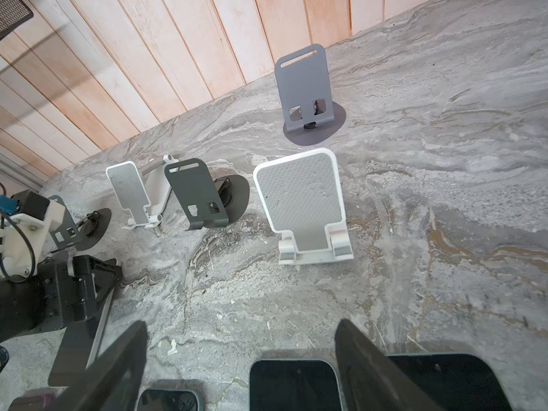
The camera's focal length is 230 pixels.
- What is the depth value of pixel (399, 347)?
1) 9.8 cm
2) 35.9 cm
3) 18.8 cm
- 3
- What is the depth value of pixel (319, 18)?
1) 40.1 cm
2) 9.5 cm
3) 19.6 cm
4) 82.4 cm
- 1
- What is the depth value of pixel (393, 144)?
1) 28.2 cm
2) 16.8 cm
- 1
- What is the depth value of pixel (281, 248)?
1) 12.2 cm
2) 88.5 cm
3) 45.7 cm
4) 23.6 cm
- 4
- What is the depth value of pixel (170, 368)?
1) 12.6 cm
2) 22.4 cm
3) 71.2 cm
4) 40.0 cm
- 2
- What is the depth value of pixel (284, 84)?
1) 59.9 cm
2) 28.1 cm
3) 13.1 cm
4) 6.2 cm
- 2
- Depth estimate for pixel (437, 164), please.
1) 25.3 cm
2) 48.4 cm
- 1
